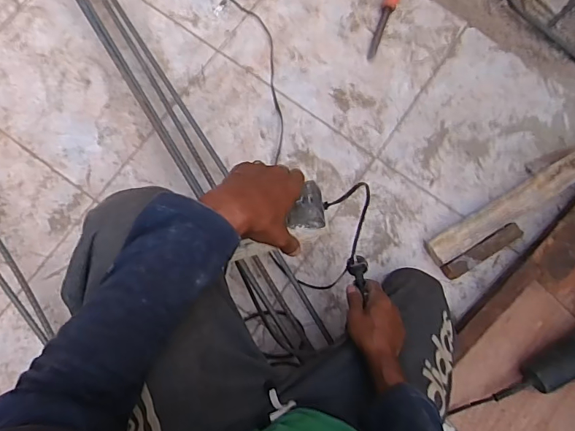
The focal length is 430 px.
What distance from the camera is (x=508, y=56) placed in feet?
3.119

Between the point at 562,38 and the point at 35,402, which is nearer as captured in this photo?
the point at 35,402

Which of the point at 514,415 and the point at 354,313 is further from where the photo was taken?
the point at 514,415

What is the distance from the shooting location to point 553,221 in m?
0.832

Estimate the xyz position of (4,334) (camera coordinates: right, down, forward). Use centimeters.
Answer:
(-52.8, 21.9, 77.5)

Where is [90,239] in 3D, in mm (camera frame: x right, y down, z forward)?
(-197, 24, 419)

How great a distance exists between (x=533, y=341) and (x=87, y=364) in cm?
79.3

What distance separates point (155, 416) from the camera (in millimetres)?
433

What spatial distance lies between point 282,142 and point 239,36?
0.838 feet

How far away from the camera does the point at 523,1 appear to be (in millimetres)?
1062

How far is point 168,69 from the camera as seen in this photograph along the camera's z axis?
34.91 inches

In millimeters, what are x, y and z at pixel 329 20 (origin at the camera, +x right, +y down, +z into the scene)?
(89, -425, 933)

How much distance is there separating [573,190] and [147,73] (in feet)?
2.817

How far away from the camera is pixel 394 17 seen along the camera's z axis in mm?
947

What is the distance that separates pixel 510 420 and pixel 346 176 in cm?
53.3

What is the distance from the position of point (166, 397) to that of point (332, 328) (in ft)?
1.368

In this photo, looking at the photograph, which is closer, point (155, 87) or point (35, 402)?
point (35, 402)

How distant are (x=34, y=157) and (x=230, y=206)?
648 millimetres

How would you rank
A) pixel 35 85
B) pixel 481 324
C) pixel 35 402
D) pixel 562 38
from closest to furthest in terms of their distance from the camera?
pixel 35 402
pixel 481 324
pixel 35 85
pixel 562 38

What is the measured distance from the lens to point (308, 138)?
2.874ft

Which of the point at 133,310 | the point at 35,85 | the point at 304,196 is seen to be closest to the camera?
the point at 133,310

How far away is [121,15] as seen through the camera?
32.65 inches

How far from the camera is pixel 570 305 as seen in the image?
32.21 inches
